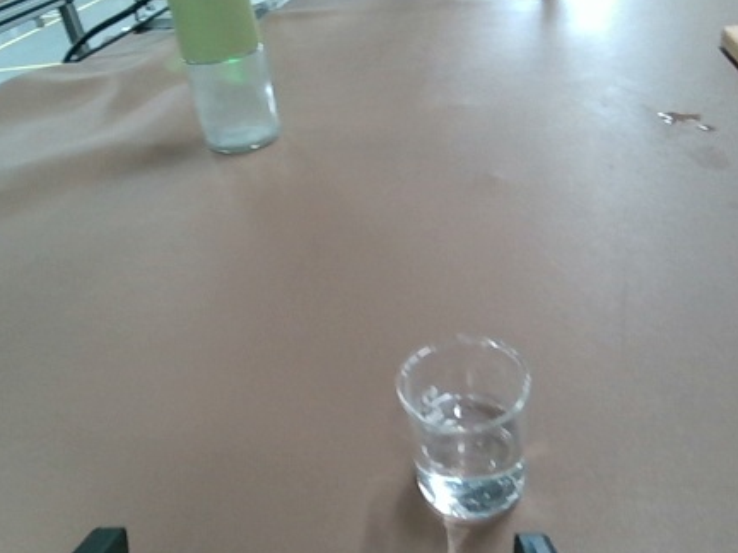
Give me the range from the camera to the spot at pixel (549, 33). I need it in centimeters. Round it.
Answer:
Around 79 centimeters.
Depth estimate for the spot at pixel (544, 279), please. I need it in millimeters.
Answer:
Around 389 millimeters.
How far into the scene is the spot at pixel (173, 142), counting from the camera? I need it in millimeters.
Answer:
Around 656 millimeters.
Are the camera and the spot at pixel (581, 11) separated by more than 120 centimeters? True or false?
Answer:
False.
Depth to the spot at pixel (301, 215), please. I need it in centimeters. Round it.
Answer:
Around 49 centimeters.
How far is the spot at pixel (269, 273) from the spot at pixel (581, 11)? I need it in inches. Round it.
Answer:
Around 25 inches.
